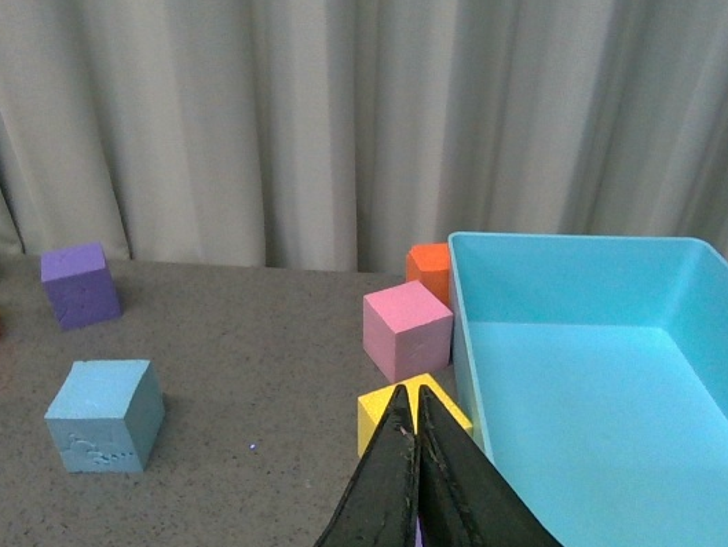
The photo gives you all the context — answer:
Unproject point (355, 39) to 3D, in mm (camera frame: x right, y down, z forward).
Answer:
(-8, -237, 555)

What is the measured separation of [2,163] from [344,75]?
0.41 metres

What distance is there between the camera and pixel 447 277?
0.54m

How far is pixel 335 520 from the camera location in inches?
2.70

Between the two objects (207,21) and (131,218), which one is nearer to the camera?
(207,21)

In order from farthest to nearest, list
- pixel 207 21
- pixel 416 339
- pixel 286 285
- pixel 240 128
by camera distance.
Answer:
1. pixel 286 285
2. pixel 240 128
3. pixel 207 21
4. pixel 416 339

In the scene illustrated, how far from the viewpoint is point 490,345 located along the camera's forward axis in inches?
21.21

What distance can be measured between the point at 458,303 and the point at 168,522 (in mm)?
263

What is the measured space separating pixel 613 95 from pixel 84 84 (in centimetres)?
56.8

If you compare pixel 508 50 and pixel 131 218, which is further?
pixel 131 218

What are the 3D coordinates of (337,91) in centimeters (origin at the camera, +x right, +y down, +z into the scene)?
(-2.7, -18.4, 55.6)

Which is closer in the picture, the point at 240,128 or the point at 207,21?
the point at 207,21

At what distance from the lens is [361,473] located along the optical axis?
0.251 ft

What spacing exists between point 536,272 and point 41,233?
1.899 ft

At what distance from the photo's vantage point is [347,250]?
66.0cm

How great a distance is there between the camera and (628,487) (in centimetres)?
40.2

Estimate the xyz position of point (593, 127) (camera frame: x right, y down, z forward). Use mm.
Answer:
(247, -157, 592)

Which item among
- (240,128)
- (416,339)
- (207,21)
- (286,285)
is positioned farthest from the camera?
(286,285)

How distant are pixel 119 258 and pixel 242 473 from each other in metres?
0.38

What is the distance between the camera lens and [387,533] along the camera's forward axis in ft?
0.22

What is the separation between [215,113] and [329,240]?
18.9 cm

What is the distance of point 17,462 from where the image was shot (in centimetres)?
41.4

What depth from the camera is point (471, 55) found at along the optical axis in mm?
560
